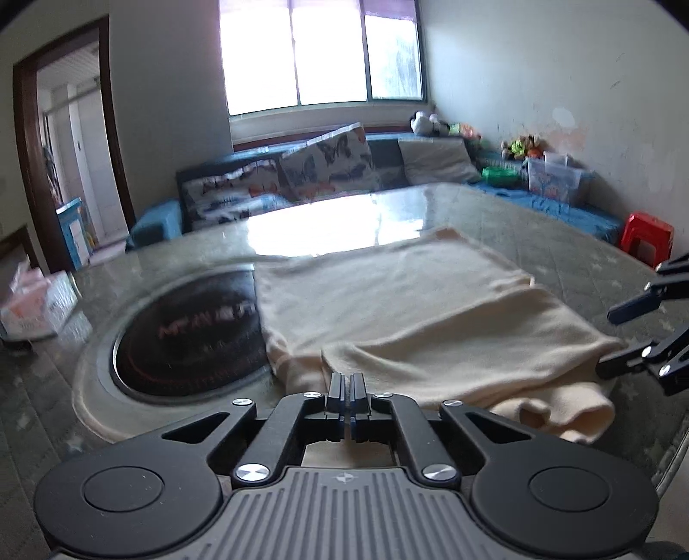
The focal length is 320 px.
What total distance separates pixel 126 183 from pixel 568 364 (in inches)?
91.97

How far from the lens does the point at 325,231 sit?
495mm

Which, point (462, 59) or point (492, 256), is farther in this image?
point (462, 59)

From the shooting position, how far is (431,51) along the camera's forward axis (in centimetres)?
242.5

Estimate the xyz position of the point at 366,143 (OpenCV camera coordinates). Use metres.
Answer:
(0.137, -1.074, 1.977)

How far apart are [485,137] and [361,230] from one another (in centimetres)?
258.9

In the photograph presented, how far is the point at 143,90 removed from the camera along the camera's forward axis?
1.40m

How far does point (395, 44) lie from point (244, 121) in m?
1.75

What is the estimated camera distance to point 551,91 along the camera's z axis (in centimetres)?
154.4

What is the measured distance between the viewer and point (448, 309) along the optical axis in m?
0.28

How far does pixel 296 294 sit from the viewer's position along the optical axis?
33.2cm

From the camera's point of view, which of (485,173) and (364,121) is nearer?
(485,173)

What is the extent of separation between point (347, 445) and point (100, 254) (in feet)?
12.59

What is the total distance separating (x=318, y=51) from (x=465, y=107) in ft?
4.78

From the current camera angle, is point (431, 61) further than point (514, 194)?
Yes

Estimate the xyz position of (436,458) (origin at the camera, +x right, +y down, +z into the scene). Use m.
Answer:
(0.021, 0.036, 0.067)

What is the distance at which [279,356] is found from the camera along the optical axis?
0.23 metres

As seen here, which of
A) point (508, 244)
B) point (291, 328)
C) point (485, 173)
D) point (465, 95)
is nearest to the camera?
point (291, 328)

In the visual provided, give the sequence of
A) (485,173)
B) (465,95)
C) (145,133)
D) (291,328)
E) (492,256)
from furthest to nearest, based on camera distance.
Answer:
(465,95)
(485,173)
(145,133)
(492,256)
(291,328)

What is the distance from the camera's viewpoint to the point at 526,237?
1.412 feet

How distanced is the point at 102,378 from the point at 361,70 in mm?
3259

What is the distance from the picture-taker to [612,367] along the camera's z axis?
0.561 feet

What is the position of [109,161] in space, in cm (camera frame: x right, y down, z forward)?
(-300.6, -178.4, 292.7)
